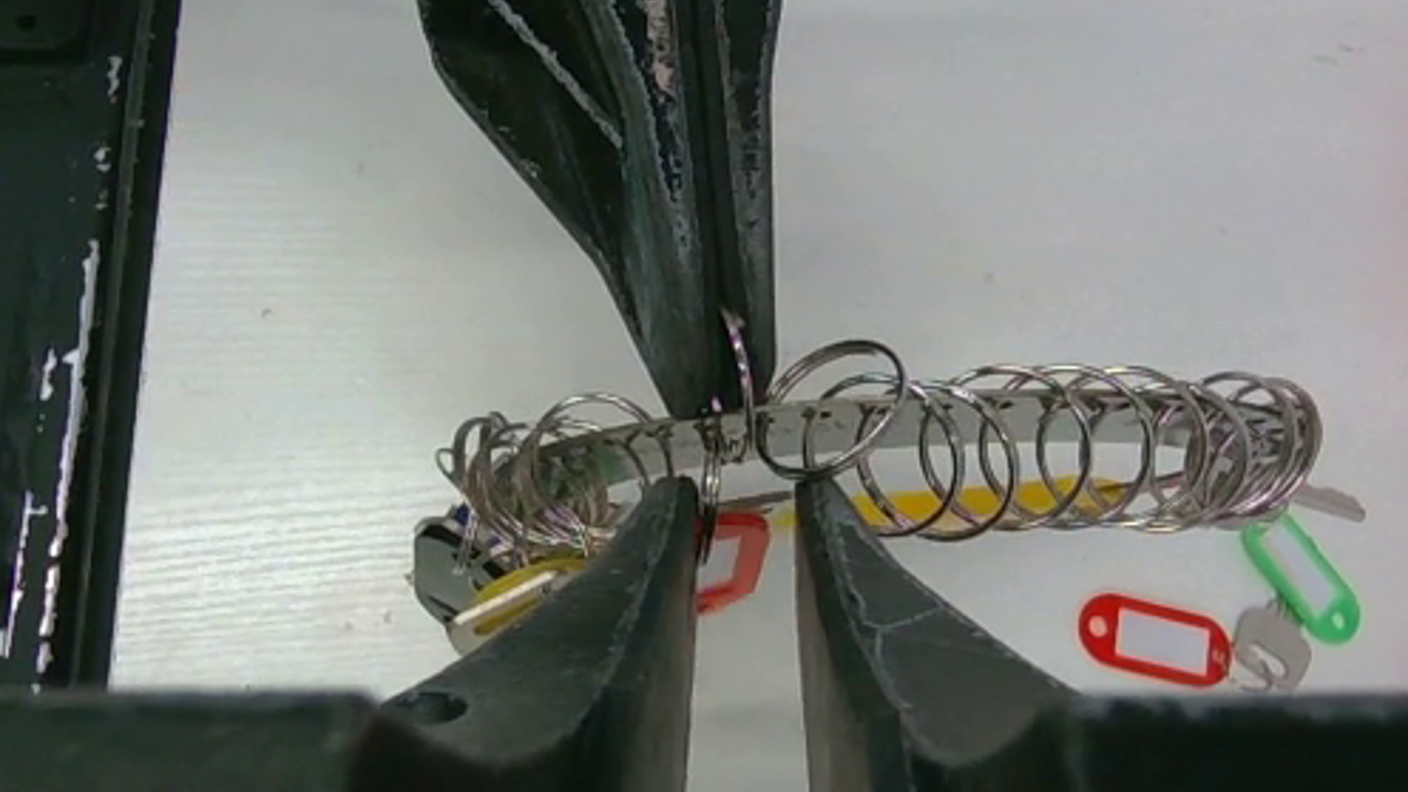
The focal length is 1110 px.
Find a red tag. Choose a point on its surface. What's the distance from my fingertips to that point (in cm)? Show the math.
Where the fingertips would meet: pixel (746, 495), depth ≈ 14.9 cm
Red tag: pixel (1131, 634), depth ≈ 33.4 cm
Ahead = object depth - fingertip depth = 33.4 - 14.9 = 18.5 cm
Right of the fingertips ≈ 11.4 cm
Down from the fingertips ≈ 6.3 cm
Distance = √(ahead² + right² + down²) = √(18.5² + 11.4² + 6.3²) = 22.6 cm
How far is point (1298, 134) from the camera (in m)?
0.44
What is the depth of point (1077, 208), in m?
0.40
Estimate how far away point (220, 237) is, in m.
0.34
